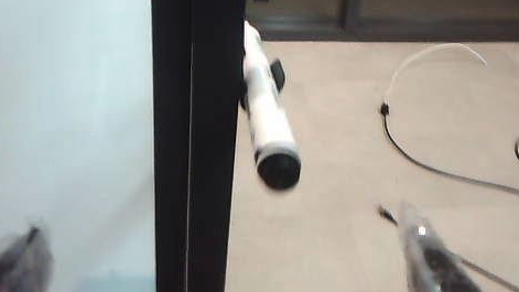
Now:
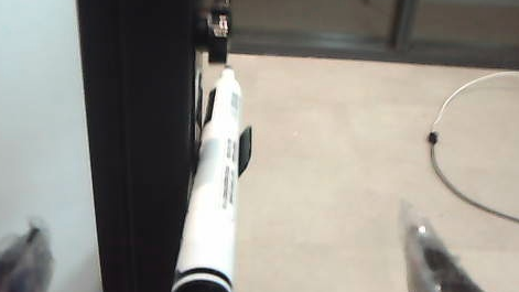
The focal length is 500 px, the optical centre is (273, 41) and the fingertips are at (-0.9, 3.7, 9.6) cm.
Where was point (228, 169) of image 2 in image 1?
[272, 84]
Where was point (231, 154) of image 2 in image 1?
[271, 76]
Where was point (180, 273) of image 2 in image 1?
[259, 151]
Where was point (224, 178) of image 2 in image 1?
[272, 90]
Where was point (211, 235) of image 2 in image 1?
[275, 124]
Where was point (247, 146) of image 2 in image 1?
[279, 72]
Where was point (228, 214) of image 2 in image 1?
[282, 112]
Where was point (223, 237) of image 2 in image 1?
[283, 125]
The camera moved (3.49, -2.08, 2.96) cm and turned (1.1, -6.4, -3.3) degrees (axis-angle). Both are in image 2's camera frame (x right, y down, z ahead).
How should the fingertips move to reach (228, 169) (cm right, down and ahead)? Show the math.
In image 1: (272, 84)
Lens distortion: small
Without the rotation = (272, 84) rotated by (-1.1, 6.4, 3.3) degrees = (325, 95)
Disparity in x = 325 - 228 = 97 px
Pixels from centre = 325 - 273 = 52 px
Depth = (focal length · move right - pixels from centre · move ahead) / disparity = (500 · 3.49 - 52 · 2.96) / 97 = (1745 - 153.92) / 97 = 1591.08 / 97 = 16.4 cm
Right of the camera = (x - centre x) · depth / focal length = (228 - 273) · 16.4 / 500 = -1.5 cm
Down from the camera = (y - centre y) · depth / focal length = (169 - 41) · 16.4 / 500 = 4.2 cm
Offset = (right, down, depth) - fingertips = (-1.5, 4.2, 16.4) - (-0.9, 3.7, 9.6) = (-0.6, 0.5, 6.8) cm
Would the fingertips close on that exact spot? no
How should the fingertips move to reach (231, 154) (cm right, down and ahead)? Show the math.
In image 1: (271, 76)
Lens distortion: small
Without the rotation = (271, 76) rotated by (-1.1, 6.4, 3.3) degrees = (325, 87)
Disparity in x = 325 - 231 = 94 px
Pixels from centre = 325 - 273 = 52 px
Depth = (focal length · move right - pixels from centre · move ahead) / disparity = (500 · 3.49 - 52 · 2.96) / 94 = (1745 - 153.92) / 94 = 1591.08 / 94 = 16.9 cm
Right of the camera = (x - centre x) · depth / focal length = (231 - 273) · 16.9 / 500 = -1.4 cm
Down from the camera = (y - centre y) · depth / focal length = (154 - 41) · 16.9 / 500 = 3.8 cm
Offset = (right, down, depth) - fingertips = (-1.4, 3.8, 16.9) - (-0.9, 3.7, 9.6) = (-0.5, 0.1, 7.3) cm
Would the fingertips close on that exact spot? no
